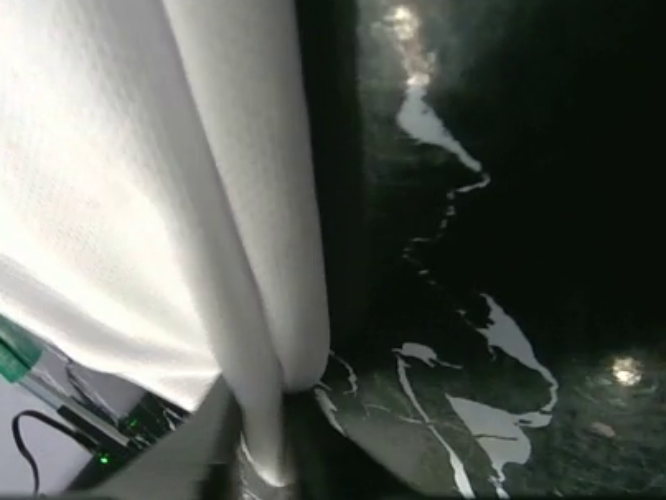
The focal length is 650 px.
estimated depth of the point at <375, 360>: 4.6 in
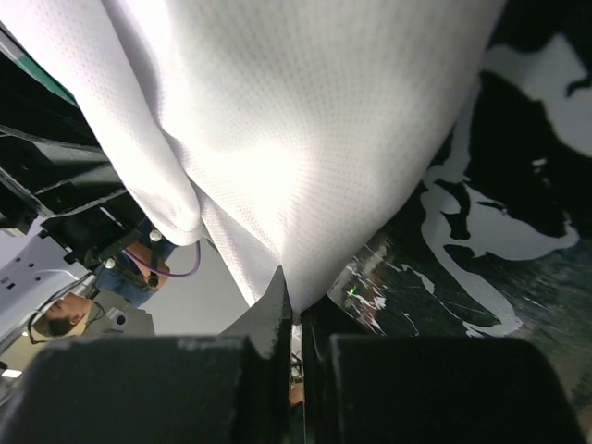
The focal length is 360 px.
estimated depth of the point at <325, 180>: 2.9 in
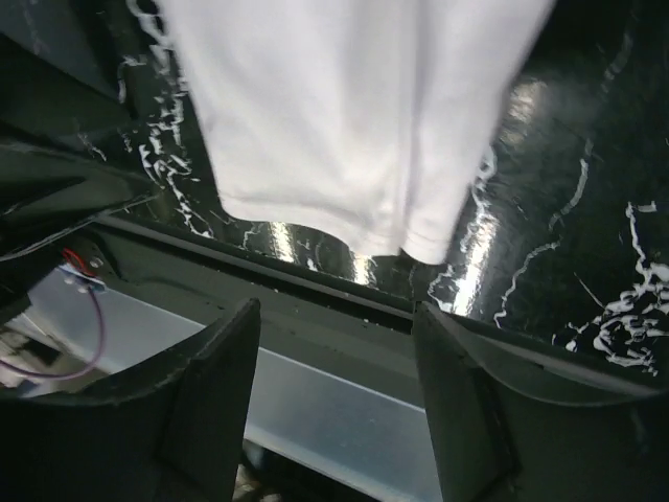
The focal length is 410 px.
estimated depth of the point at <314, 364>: 17.5 in
